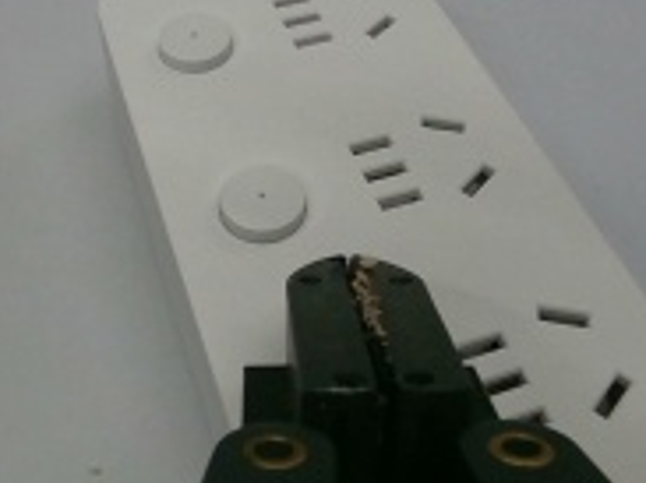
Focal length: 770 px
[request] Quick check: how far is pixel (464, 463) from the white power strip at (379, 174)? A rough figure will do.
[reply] 3 inches
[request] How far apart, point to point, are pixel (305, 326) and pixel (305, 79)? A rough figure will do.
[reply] 3 inches
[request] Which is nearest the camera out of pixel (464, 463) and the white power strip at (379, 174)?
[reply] pixel (464, 463)
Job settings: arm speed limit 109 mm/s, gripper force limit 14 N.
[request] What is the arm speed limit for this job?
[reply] The arm speed limit is 109 mm/s.
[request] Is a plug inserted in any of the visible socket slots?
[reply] No, the visible slots have no plug in them.
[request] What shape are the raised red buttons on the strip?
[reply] They're white, not red, and round
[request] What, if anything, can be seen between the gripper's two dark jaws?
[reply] Something thin, rough and brownish
